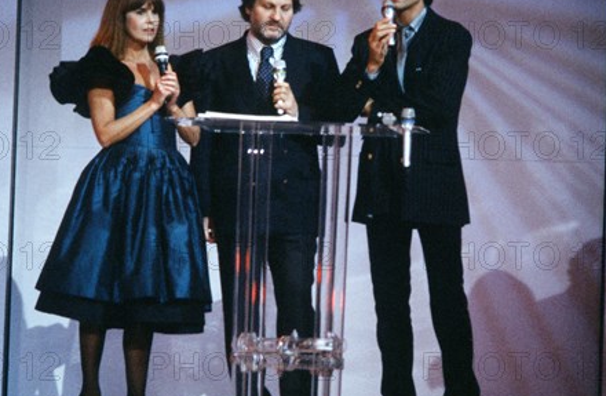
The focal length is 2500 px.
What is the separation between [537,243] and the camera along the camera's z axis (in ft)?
40.6

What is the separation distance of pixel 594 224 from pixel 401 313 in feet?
4.43

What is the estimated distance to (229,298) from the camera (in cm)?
1031

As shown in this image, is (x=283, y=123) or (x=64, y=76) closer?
(x=283, y=123)

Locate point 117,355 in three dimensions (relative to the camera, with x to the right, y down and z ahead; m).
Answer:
(-0.91, 0.77, 12.29)

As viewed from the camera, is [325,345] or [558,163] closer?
[325,345]

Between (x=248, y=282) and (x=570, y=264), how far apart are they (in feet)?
12.2

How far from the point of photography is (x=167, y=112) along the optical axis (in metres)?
11.4

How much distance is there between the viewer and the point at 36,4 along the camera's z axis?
1265cm

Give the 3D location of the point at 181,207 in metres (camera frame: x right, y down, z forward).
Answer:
(-0.54, 0.04, 11.14)

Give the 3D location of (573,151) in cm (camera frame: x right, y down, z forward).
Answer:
(135, -23, 1244)

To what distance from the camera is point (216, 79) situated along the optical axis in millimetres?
11649

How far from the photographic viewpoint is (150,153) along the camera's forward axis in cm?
1124

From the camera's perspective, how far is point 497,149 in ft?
40.9

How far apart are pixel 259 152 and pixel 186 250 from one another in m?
2.11

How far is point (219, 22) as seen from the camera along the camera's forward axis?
12.5m

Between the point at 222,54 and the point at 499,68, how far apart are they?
1583 millimetres

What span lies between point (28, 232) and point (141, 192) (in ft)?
4.93

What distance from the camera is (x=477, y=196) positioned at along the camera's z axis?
40.8 feet

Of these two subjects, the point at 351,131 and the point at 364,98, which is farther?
the point at 364,98

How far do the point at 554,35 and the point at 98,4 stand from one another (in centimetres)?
229
